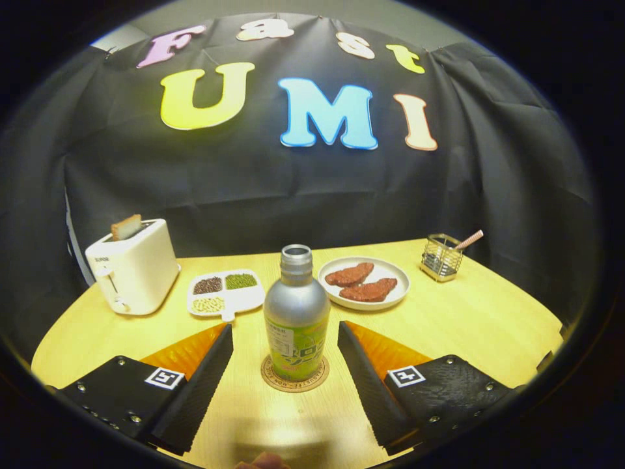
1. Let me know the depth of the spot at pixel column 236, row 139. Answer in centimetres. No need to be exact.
Its depth is about 53 centimetres.
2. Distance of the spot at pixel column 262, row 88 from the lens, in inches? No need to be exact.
It's 20 inches away.
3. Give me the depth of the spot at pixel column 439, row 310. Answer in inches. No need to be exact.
It's roughly 13 inches from the lens.
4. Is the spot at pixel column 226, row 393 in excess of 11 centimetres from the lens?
yep
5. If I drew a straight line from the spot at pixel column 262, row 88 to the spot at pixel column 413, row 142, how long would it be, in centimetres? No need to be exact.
Roughly 57 centimetres in a straight line.
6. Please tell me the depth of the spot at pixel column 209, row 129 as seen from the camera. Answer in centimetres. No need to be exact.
Maybe 50 centimetres.
